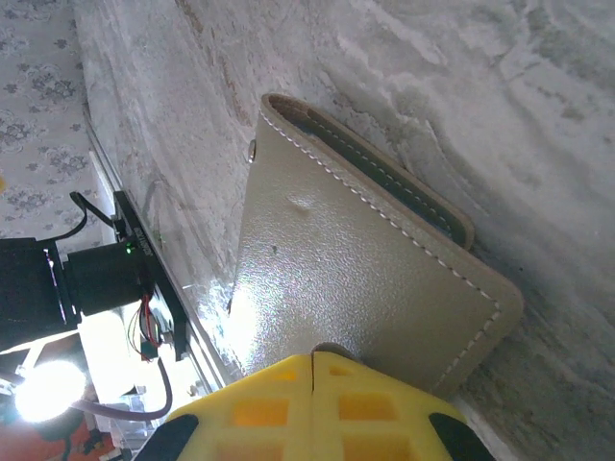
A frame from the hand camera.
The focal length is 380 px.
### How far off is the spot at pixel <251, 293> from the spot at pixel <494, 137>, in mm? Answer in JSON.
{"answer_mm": 90}

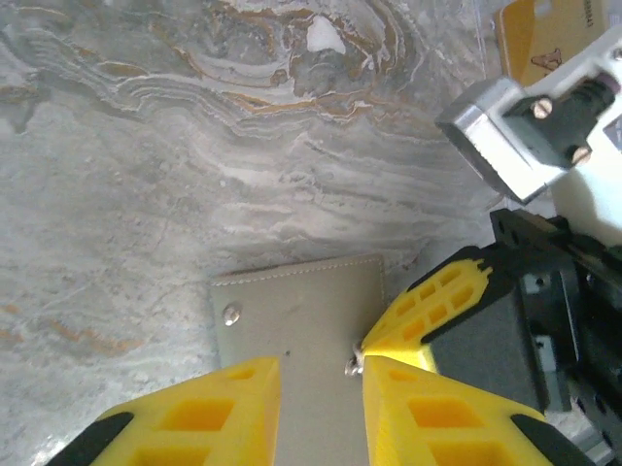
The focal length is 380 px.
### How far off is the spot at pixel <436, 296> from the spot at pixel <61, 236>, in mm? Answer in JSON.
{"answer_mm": 148}

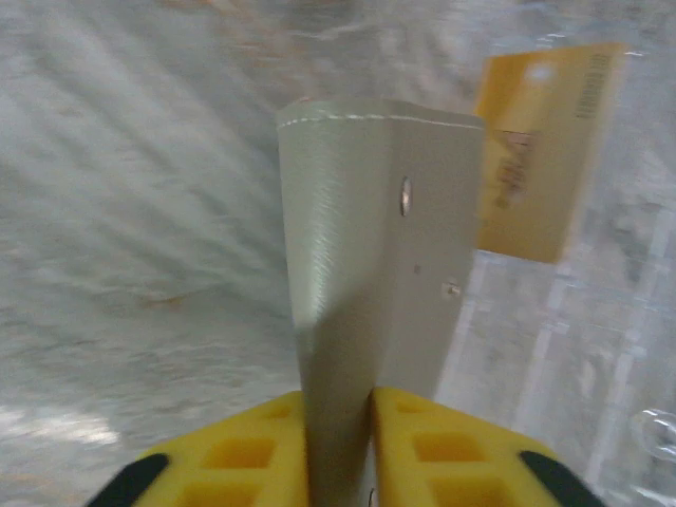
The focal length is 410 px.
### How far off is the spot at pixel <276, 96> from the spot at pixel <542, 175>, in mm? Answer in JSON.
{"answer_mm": 105}

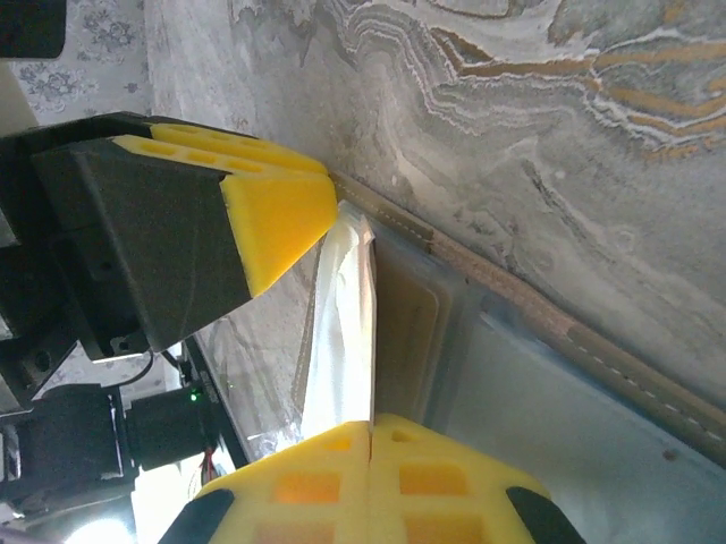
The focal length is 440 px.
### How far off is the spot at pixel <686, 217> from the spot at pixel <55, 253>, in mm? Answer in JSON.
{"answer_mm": 143}

